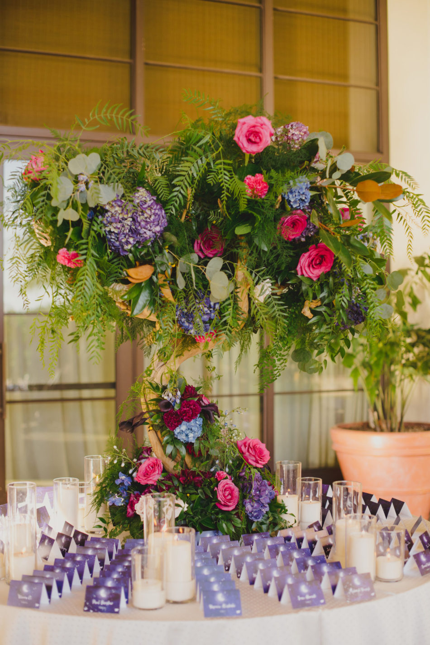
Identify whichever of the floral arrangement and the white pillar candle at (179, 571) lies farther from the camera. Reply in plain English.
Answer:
The floral arrangement is further away.
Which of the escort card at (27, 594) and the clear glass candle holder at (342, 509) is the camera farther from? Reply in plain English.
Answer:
The clear glass candle holder is more distant.
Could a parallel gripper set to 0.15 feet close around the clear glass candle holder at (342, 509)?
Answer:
No
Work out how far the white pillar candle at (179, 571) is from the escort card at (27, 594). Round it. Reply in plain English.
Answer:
Roughly 1 foot.
